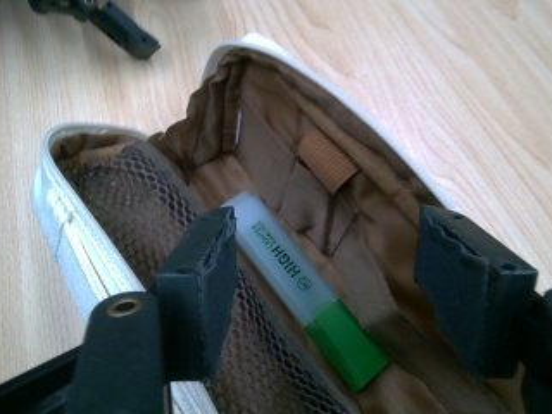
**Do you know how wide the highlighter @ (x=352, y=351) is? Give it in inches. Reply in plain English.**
A gripper closing on the highlighter @ (x=352, y=351) needs an opening of about 1 inch.

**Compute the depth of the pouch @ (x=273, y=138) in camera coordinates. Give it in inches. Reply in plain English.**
In this image, the depth of the pouch @ (x=273, y=138) is roughly 7 inches.

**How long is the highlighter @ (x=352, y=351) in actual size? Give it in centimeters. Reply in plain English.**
Based on the photo, the length of the highlighter @ (x=352, y=351) is estimated at 12 centimeters.

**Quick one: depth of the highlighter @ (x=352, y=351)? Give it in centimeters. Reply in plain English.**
Along the camera's viewing axis, the highlighter @ (x=352, y=351) is 18 centimeters out.

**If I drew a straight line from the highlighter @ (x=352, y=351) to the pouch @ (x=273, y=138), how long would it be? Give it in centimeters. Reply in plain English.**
The real-world distance between the highlighter @ (x=352, y=351) and the pouch @ (x=273, y=138) is approximately 11 centimeters.

